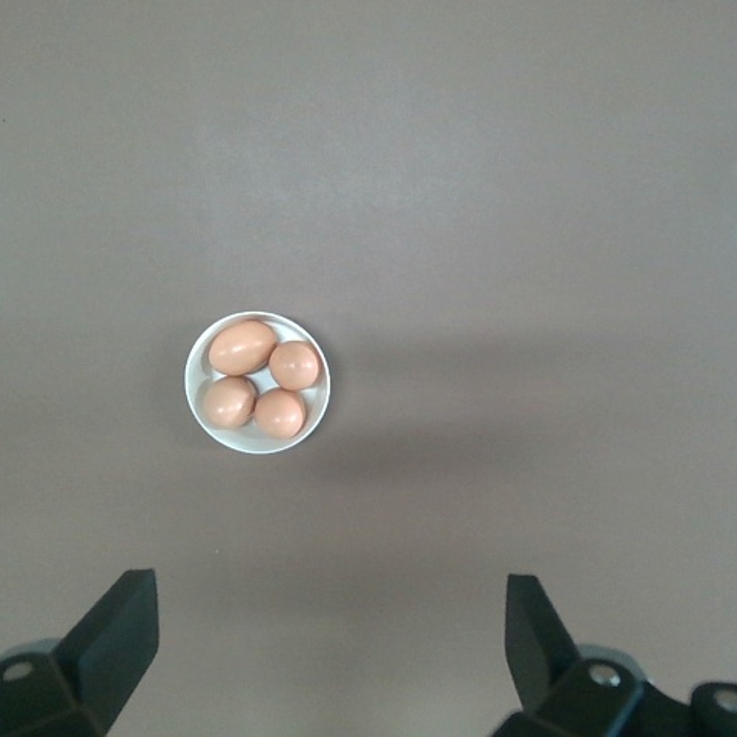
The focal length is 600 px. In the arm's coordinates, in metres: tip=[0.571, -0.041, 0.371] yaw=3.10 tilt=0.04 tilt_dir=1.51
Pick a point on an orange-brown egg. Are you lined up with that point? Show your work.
Orange-brown egg: at (297, 367)
Where the gripper would land: (360, 372)
Gap right in the picture ~ -0.051 m
Gap up in the picture ~ 0.012 m
Picture right, in the arm's axes = (cos(yaw), sin(yaw)) = (cos(3.10), sin(3.10)) = (-0.999, 0.042)
Picture up, in the arm's axes = (-sin(yaw), cos(yaw)) = (-0.042, -0.999)
Move = gap right * picture right + gap up * picture up = -0.051 * (-0.999, 0.042) + 0.012 * (-0.042, -0.999) = (0.050, -0.014) m
New position = tip + move = (0.571, -0.041) + (0.050, -0.014) = (0.621, -0.055) m
Distance to move = sqrt(0.050**2 + (-0.014)**2) = 0.052 m
Lined up (within 0.02 m)? 0.052 >= 0.02, so no
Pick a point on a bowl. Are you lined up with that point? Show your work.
Bowl: at (247, 438)
Where the gripper would land: (360, 372)
Gap right in the picture ~ -0.095 m
Gap up in the picture ~ -0.049 m
Picture right, in the arm's axes = (cos(yaw), sin(yaw)) = (cos(3.10), sin(3.10)) = (-0.999, 0.042)
Picture up, in the arm's axes = (-sin(yaw), cos(yaw)) = (-0.042, -0.999)
Move = gap right * picture right + gap up * picture up = -0.095 * (-0.999, 0.042) + (-0.049) * (-0.042, -0.999) = (0.097, 0.045) m
New position = tip + move = (0.571, -0.041) + (0.097, 0.045) = (0.668, 0.004) m
Distance to move = sqrt(0.097**2 + 0.045**2) = 0.107 m
Lined up (within 0.02 m)? 0.107 >= 0.02, so no
